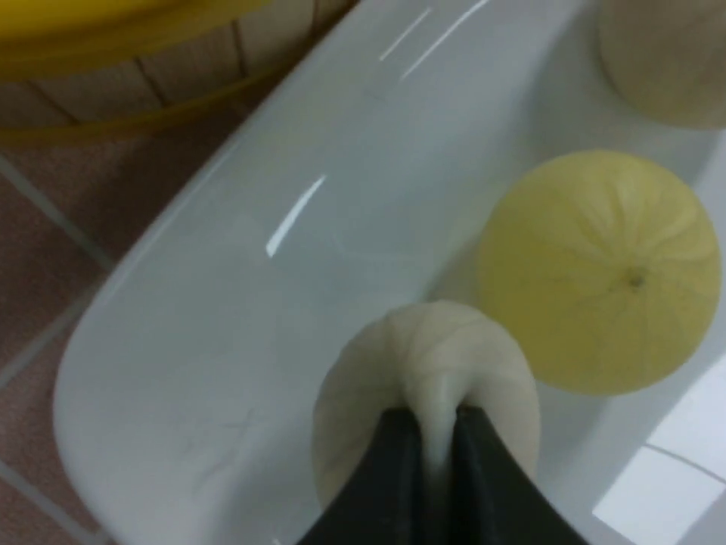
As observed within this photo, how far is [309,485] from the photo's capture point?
162mm

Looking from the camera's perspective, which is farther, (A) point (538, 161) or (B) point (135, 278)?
(A) point (538, 161)

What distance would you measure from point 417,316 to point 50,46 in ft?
0.232

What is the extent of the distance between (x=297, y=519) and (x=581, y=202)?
0.097 metres

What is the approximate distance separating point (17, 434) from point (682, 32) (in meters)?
0.172

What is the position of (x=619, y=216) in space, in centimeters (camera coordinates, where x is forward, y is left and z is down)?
(13.7, -5.2, -1.1)

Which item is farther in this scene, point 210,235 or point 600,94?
point 600,94

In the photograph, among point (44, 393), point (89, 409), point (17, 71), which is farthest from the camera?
point (44, 393)

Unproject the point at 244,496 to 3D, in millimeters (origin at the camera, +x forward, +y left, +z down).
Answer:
(157, 27, 51)

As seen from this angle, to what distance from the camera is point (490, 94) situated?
0.169 metres

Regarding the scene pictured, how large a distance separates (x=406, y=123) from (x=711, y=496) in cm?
12.9

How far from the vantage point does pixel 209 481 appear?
0.154m

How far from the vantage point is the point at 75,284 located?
16.1 centimetres

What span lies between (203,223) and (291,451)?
0.057m

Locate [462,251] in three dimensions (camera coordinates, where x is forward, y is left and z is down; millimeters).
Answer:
(169, -25, -5)

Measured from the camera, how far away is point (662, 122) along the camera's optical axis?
16.4 cm

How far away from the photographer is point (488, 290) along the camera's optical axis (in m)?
0.150

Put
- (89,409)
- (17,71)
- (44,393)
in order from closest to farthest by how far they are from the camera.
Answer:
(17,71) < (89,409) < (44,393)

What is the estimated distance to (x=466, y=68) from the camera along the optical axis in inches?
6.56

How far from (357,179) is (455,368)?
0.215ft

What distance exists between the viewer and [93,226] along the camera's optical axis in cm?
16.2

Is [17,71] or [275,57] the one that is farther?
[275,57]

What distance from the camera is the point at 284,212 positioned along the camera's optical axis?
156mm
